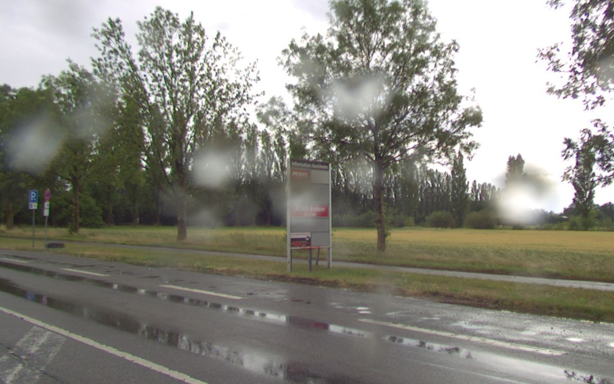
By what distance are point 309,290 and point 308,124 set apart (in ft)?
31.7

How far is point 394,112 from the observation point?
61.5 ft

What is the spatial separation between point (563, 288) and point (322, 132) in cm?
1362

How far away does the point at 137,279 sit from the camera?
13.5m

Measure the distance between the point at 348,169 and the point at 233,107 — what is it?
14.6 meters

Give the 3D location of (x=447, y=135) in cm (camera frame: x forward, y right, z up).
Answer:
(1843, 526, 204)

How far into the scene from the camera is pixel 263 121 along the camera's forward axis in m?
21.8

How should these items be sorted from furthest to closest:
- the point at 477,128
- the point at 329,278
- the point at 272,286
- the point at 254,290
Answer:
the point at 477,128 > the point at 329,278 > the point at 272,286 > the point at 254,290

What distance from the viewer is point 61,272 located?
14.9 m

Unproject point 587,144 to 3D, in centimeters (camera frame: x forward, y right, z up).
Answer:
(1484, 857, 141)

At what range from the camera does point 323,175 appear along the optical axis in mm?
15755

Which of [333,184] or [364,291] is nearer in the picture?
[364,291]

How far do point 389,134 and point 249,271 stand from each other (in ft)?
24.4

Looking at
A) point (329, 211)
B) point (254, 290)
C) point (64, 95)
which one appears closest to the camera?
point (254, 290)

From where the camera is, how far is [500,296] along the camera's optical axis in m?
10.4

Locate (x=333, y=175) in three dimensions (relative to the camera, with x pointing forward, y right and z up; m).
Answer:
(16.07, 0.86, 0.52)

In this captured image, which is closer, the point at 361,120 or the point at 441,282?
the point at 441,282

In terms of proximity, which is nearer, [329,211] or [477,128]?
[329,211]

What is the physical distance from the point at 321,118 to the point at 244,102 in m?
13.0

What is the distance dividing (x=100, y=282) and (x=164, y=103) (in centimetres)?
2267

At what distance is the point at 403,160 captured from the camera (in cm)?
2527

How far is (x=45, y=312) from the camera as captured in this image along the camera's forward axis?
84.1ft

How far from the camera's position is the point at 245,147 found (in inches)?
1379
